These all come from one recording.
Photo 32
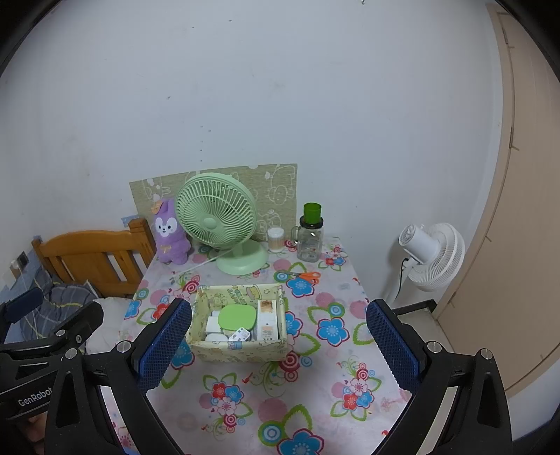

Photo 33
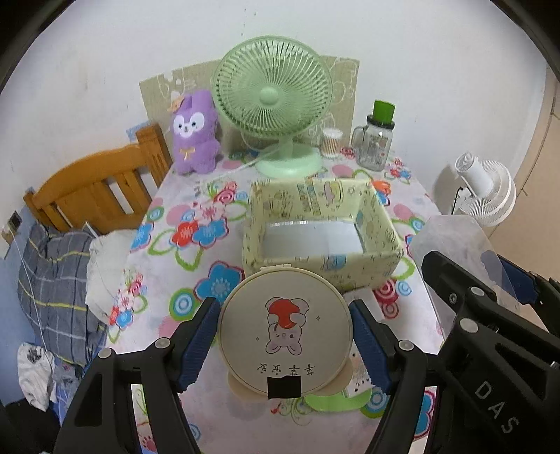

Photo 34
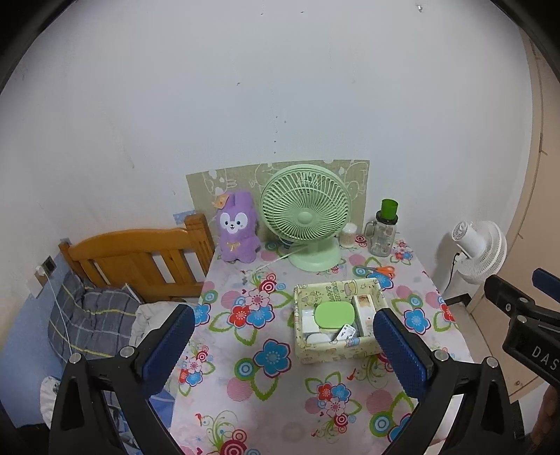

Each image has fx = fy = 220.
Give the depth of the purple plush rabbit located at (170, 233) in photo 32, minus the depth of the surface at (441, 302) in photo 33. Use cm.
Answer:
55.1
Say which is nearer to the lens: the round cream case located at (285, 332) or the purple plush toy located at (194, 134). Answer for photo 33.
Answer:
round cream case
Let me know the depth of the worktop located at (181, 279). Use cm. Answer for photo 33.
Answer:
32.9
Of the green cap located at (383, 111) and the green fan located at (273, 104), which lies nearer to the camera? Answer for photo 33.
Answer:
green fan
